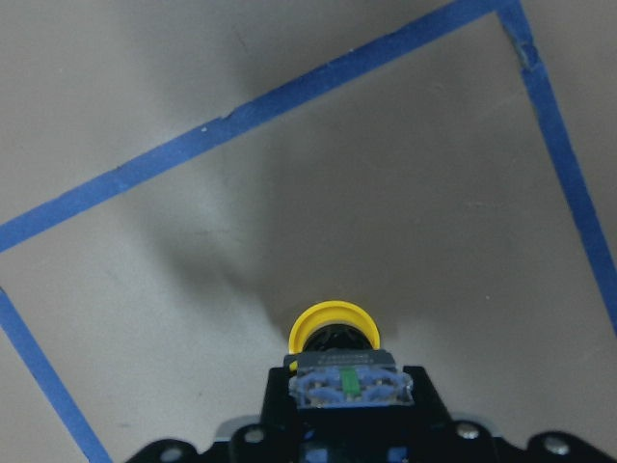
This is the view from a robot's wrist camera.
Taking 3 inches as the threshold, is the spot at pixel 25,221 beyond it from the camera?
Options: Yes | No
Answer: Yes
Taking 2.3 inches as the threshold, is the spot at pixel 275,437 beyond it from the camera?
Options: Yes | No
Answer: Yes
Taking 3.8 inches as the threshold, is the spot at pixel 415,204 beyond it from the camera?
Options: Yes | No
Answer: Yes
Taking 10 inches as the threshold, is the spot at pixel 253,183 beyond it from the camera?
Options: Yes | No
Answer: No
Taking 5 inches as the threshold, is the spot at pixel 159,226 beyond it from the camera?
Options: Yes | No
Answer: Yes
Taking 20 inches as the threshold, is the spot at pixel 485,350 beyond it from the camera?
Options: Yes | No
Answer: No
